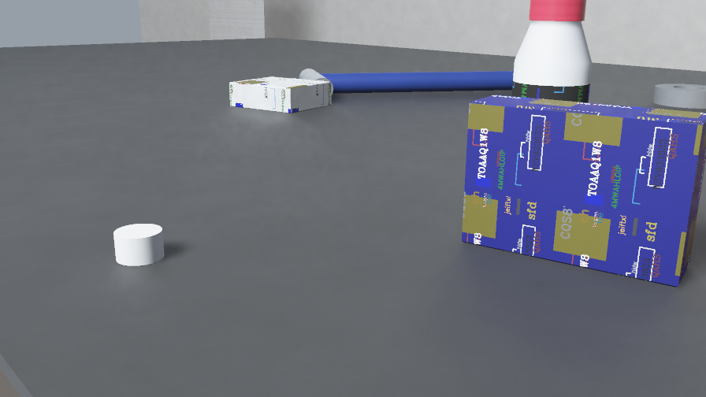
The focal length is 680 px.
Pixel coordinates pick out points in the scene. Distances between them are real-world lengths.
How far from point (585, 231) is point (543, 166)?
0.034m

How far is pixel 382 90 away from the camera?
2.804ft

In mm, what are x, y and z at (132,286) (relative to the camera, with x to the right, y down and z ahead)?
(-90, 36, 279)

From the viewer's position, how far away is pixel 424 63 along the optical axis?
4.195 feet

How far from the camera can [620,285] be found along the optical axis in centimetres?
28.3

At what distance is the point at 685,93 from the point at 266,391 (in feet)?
2.308

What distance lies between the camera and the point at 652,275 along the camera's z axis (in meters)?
0.285

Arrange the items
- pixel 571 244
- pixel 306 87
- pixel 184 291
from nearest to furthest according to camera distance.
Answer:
pixel 184 291 → pixel 571 244 → pixel 306 87

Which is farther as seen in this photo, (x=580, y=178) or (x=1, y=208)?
(x=1, y=208)

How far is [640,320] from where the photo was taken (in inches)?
9.91

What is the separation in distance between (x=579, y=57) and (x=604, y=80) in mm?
706

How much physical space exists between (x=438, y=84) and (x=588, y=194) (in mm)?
590

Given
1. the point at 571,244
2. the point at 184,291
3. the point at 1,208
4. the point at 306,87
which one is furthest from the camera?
the point at 306,87

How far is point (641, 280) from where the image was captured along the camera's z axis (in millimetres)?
288

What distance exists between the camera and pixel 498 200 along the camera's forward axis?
0.316m

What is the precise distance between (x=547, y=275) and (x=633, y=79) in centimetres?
84.3

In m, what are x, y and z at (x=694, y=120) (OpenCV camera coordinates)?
(0.134, -0.030, 0.266)

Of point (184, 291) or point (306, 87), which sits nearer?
point (184, 291)

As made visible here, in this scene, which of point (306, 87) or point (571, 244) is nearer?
point (571, 244)

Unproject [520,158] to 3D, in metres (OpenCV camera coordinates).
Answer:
(0.075, -0.018, 0.305)

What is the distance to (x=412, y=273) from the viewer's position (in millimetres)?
294

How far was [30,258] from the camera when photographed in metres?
0.307

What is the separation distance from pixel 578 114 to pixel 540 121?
1.7cm
